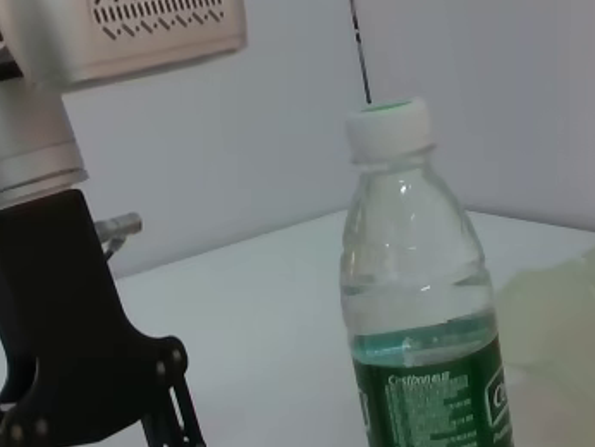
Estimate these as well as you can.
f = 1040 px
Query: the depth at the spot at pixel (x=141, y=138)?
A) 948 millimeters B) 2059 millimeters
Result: A)
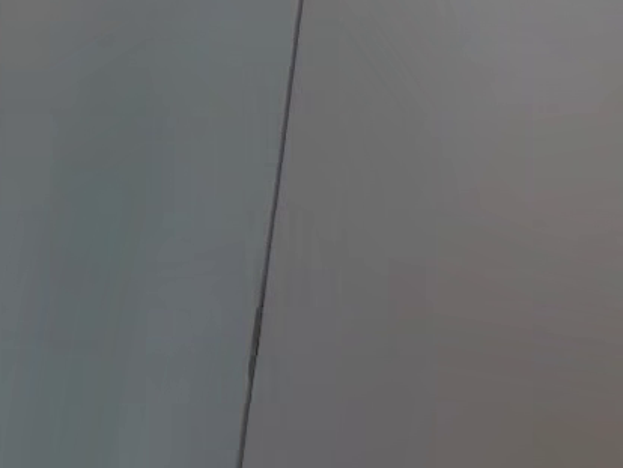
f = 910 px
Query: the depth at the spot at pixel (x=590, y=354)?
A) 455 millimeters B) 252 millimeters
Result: A)
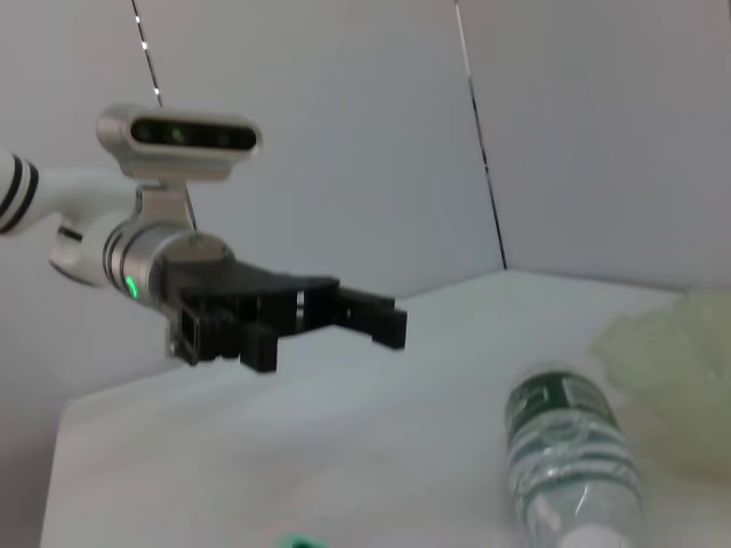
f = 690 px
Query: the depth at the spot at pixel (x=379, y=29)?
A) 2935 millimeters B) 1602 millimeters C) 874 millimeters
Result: C)
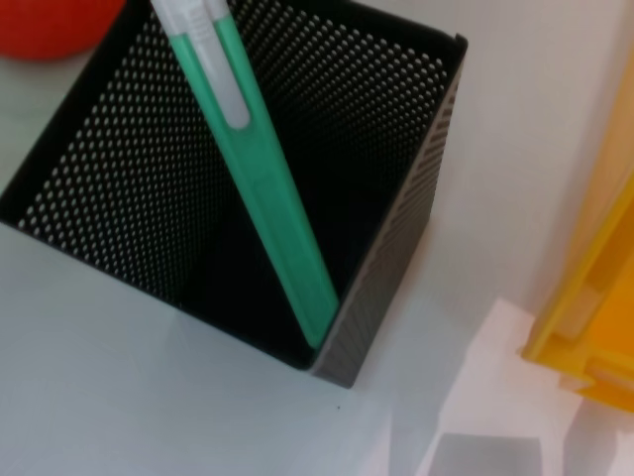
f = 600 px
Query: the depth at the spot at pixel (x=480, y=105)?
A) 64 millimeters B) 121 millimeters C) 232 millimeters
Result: C)
